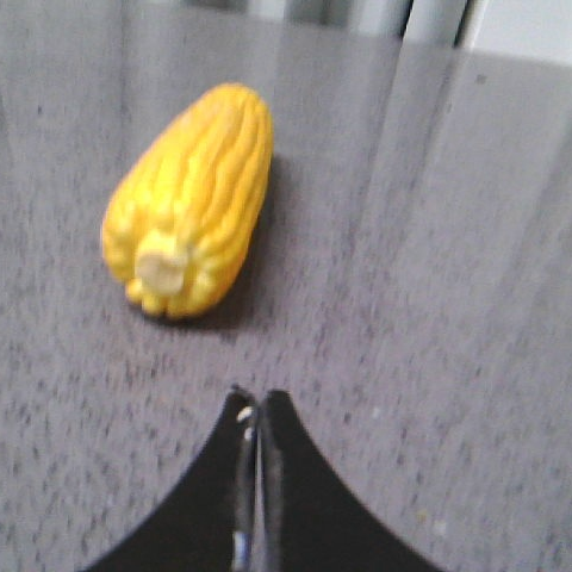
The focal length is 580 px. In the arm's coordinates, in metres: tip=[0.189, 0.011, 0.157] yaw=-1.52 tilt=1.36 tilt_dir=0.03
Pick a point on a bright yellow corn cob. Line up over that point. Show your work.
Bright yellow corn cob: pixel (181, 213)
Spot straight below the gripper: (245, 564)
Gap right in the picture ≈ -0.024 m
Gap up in the picture ≈ 0.085 m
Picture right, in the arm's axes = (cos(yaw), sin(yaw)) = (cos(-1.52), sin(-1.52)) = (0.051, -0.999)
Picture up, in the arm's axes = (-sin(yaw), cos(yaw)) = (0.999, 0.051)
Move = gap right * picture right + gap up * picture up = -0.024 * (0.051, -0.999) + 0.085 * (0.999, 0.051) = (0.084, 0.028) m
Goal = tip + move = (0.189, 0.011) + (0.084, 0.028) = (0.273, 0.039) m
Distance to move = sqrt(0.084^2 + 0.028^2) = 0.089 m
Already lined up (within 0.02 m)? 0.089 >= 0.02, so no
